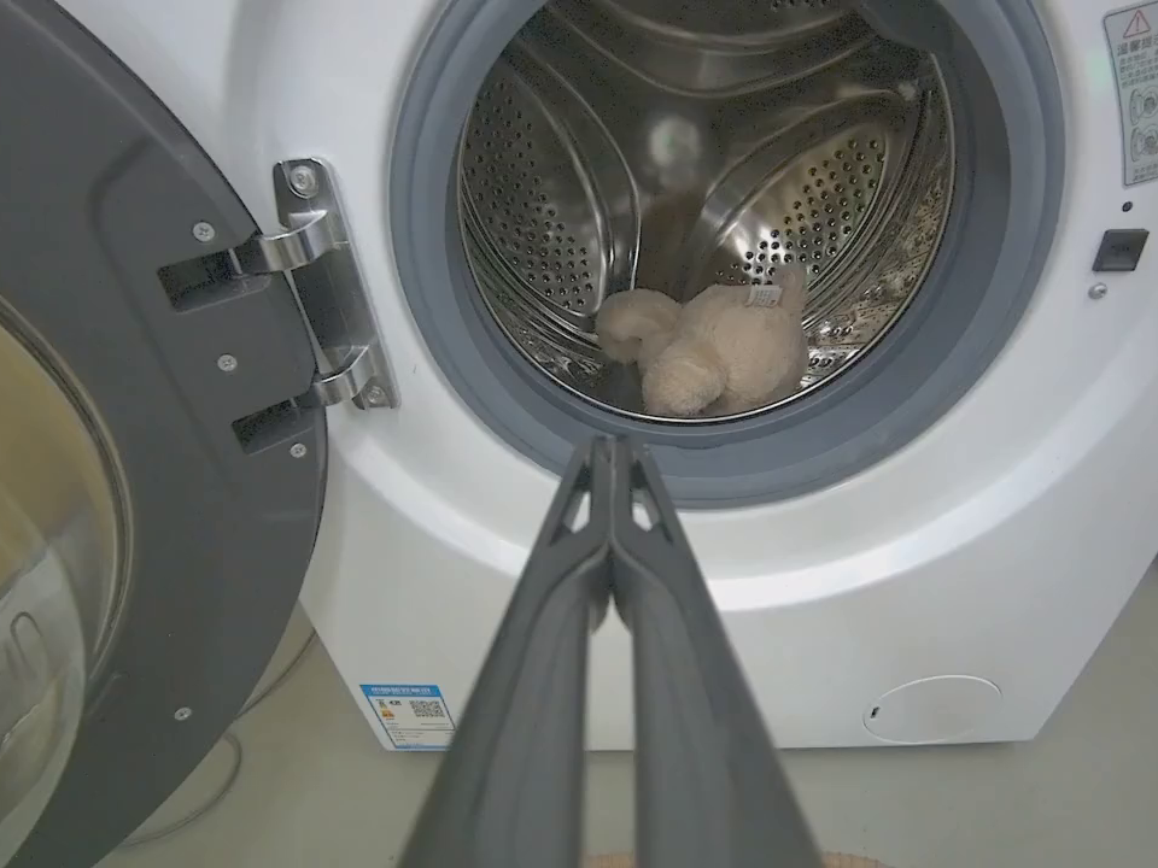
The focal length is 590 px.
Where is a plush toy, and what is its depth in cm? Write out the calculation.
Position in the image: (727, 365)
Edge pixels: (641, 369), (802, 328)
Size in pixels = √((802 − 641)² + (369 − 328)²) = 166 px
True size ≈ 15.7 cm
Distance = focal length × true size ÷ size in pixels = 590 × 15.7 ÷ 166 = 55.8 cm
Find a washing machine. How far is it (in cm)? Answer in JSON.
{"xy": [256, 224], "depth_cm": 27.3}
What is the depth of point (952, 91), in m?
0.295
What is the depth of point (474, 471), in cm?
39.0
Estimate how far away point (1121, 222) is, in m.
0.289
